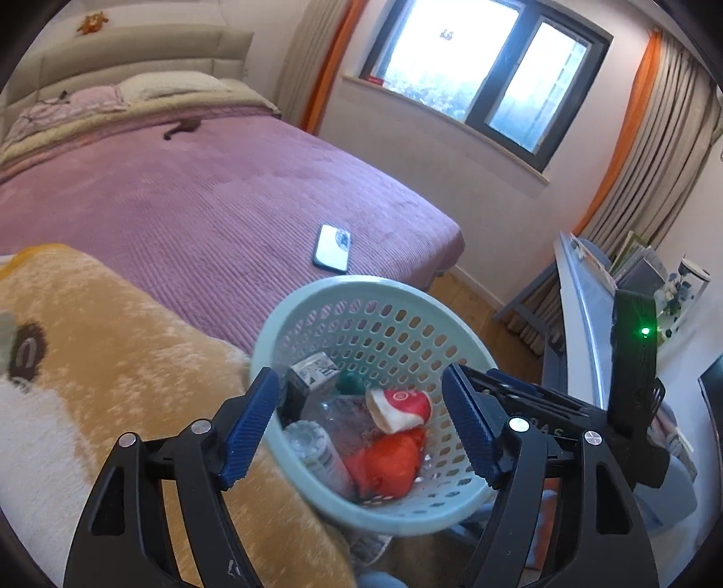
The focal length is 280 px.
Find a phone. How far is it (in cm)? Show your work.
Pixel: (333, 248)
Edges: (314, 245), (349, 252)
Size in the image = √((349 − 314)² + (252 − 245)²) = 36 px
True size ≈ 8.0 cm
Distance from the camera = focal length × true size ÷ size in the image = 280 × 8.0 ÷ 36 = 62.2 cm
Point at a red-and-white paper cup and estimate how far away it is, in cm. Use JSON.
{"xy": [400, 407], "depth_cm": 32.8}
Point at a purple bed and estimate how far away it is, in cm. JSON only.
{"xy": [204, 190], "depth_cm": 61.0}
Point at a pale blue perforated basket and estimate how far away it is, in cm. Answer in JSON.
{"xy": [316, 294], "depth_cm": 26.6}
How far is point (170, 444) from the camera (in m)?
0.064
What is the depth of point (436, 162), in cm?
159.3
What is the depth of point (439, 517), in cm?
15.1
